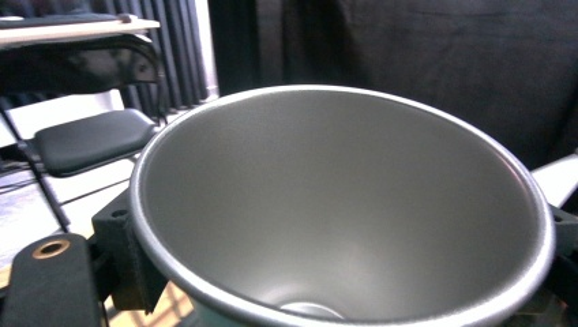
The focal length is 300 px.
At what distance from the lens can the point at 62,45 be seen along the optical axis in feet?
2.61

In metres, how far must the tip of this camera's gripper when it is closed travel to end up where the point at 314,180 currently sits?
0.03

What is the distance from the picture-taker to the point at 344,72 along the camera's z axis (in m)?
1.26

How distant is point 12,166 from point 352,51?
6.299 ft

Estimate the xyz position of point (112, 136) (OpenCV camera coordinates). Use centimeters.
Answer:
(-60.6, -9.2, 100.9)

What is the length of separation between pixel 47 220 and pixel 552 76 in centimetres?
193.8

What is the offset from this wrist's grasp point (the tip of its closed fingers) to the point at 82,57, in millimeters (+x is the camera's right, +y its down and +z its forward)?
(-591, -306, 712)

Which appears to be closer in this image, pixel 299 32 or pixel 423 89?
pixel 423 89

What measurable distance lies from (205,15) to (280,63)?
108.1cm

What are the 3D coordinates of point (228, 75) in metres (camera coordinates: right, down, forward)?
(-0.283, -0.411, 1.377)

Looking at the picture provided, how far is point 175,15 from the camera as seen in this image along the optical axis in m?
2.01

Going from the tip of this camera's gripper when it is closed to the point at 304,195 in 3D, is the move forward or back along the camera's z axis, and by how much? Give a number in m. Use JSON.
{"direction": "forward", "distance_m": 0.027}

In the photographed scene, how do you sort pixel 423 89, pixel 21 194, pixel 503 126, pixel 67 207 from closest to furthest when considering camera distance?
1. pixel 503 126
2. pixel 423 89
3. pixel 67 207
4. pixel 21 194

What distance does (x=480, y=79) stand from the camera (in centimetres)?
94.4

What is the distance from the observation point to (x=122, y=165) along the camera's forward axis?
1659 mm

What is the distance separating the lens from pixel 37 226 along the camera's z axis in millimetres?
1262

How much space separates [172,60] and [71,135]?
49.47 inches

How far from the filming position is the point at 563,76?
31.93 inches

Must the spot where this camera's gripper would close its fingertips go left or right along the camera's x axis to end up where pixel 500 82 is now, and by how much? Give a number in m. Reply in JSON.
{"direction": "right", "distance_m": 0.646}

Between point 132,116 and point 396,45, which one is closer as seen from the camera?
point 396,45

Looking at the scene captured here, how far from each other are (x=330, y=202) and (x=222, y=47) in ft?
4.38

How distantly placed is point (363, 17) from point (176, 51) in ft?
4.85

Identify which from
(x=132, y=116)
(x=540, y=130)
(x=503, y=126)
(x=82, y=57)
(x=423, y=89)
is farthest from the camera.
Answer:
(x=132, y=116)

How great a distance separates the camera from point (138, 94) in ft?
6.52

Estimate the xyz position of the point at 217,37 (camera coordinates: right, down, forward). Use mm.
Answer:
(-318, -561, 1309)

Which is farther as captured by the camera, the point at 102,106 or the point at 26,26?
the point at 102,106

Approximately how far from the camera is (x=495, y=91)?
0.93 metres
